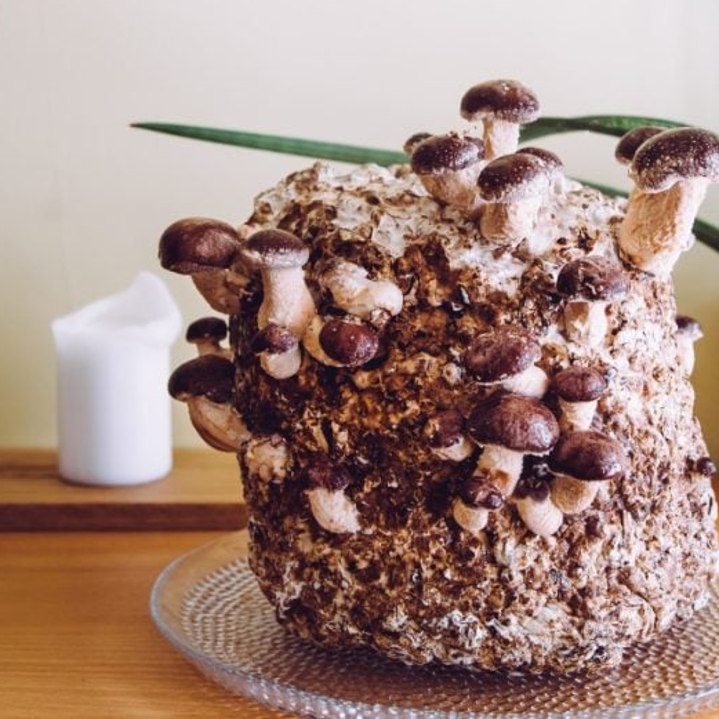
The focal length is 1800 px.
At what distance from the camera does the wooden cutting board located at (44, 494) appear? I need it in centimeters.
Around 99.9 cm.

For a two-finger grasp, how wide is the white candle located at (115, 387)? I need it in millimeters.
Around 61 mm.

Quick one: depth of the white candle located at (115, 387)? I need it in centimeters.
Around 100.0 cm.

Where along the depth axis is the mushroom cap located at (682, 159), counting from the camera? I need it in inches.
Around 28.0 in.

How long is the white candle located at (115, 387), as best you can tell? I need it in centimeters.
Around 11.9 cm.

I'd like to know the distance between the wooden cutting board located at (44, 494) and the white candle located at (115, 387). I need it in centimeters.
Around 7.1 cm.

